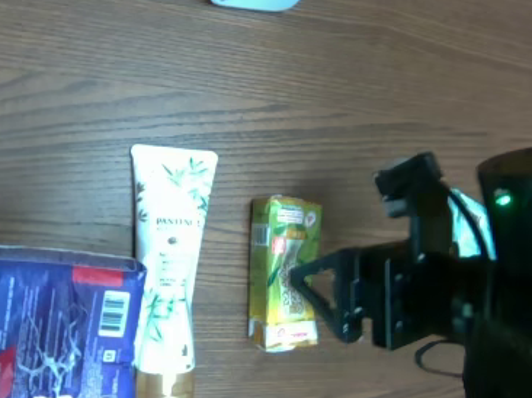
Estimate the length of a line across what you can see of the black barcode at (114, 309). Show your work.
Real span ≈ 3.4 cm
Edges: (110, 336), (117, 290)
Span in pixels = √((117 - 110)² + (336 - 290)²) = 47 px
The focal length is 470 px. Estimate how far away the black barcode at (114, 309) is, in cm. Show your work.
Distance = focal length · real span / span in pixels = 470 · 3.4 / 47 = 34.0 cm
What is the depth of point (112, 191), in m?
0.41
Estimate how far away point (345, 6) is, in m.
0.50
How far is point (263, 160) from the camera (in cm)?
45.7
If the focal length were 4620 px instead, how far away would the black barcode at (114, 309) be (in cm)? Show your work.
Distance = focal length · real span / span in pixels = 4620 · 3.4 / 47 = 334.2 cm
